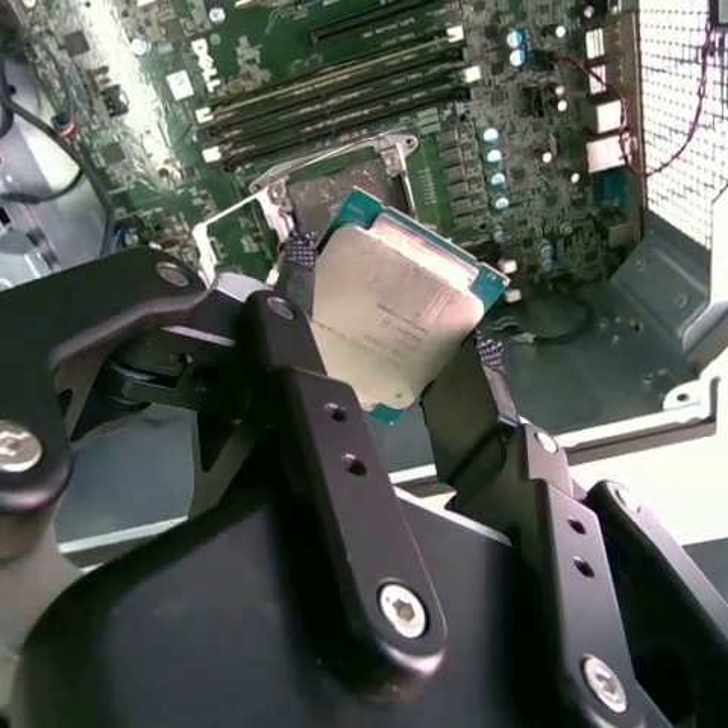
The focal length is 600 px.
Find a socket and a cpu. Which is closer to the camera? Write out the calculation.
Socket: at (343, 170), depth ≈ 35.4 cm
Cpu: at (393, 311), depth ≈ 14.2 cm
Depths: 14.2 < 35.4
Closer: cpu
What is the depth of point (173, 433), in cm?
38.8
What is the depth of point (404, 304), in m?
0.141
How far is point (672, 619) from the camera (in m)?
0.092
